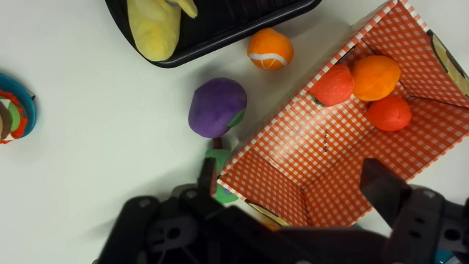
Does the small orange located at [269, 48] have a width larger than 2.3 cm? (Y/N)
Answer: Y
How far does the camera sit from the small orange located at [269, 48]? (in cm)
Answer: 30.7
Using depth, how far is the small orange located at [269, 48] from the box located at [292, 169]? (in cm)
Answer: 19.5
